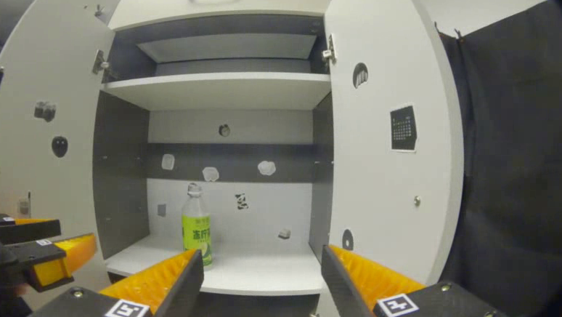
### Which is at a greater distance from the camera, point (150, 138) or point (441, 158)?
point (150, 138)

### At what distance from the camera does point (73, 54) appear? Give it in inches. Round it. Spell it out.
ten inches

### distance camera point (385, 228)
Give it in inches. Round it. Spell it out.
eight inches

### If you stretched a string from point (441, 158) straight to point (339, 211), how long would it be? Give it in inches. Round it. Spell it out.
nine inches

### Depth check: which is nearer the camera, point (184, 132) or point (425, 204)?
point (425, 204)

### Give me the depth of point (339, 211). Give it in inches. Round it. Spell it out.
fourteen inches

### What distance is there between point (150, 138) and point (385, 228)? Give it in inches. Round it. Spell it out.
twenty-seven inches

